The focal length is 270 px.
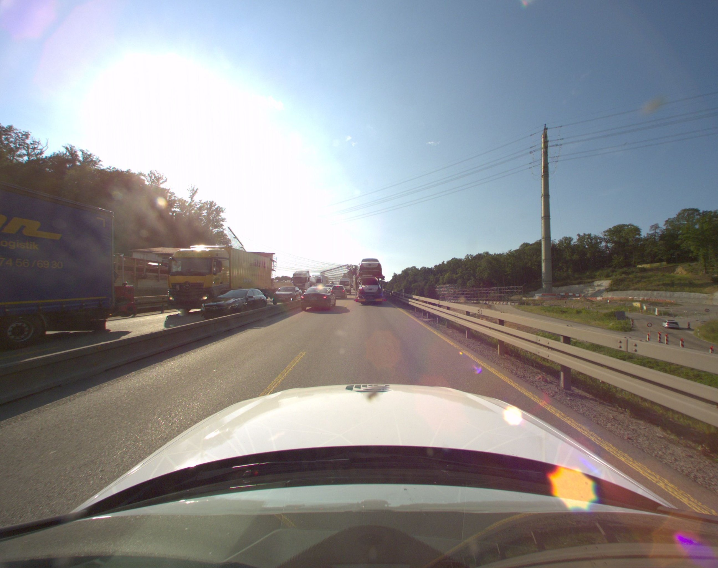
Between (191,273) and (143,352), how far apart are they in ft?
33.1

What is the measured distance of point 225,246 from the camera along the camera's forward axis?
16627 mm

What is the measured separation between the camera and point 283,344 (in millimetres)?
7002

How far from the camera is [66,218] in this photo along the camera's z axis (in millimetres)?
7735

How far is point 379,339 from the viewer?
7551 mm

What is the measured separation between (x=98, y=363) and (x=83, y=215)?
628 centimetres

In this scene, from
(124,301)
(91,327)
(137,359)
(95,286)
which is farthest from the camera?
(124,301)

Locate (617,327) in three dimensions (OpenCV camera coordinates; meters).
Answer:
(46.06, 8.06, 48.84)

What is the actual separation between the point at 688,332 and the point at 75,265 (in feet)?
240

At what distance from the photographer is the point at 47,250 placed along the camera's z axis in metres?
7.29

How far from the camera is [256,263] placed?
21.0m

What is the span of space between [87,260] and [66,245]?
0.71m

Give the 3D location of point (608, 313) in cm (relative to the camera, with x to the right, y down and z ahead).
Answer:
(6233, 778, 6849)

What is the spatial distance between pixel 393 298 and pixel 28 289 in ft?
79.9

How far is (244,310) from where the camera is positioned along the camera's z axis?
12.7m

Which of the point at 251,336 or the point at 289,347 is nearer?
the point at 289,347

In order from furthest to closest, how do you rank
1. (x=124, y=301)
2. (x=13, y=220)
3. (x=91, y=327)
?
(x=124, y=301)
(x=91, y=327)
(x=13, y=220)

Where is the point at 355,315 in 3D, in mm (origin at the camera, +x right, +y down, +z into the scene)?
(-430, 1679, 14008)

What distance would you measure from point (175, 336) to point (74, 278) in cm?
426

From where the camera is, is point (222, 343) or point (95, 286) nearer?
point (222, 343)

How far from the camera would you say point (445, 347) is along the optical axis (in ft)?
22.1

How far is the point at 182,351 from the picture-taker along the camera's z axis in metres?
6.30
